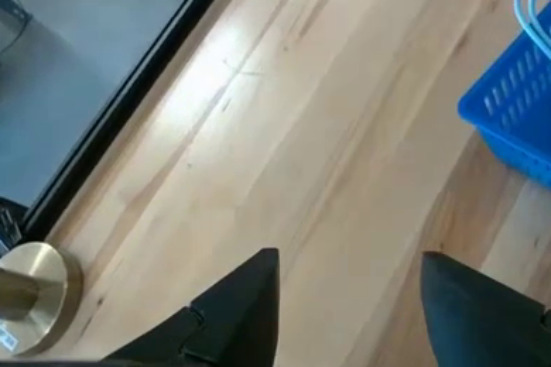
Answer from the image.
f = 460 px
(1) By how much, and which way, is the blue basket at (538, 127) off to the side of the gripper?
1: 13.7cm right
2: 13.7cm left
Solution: 1
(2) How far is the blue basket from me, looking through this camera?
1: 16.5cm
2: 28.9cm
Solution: 2
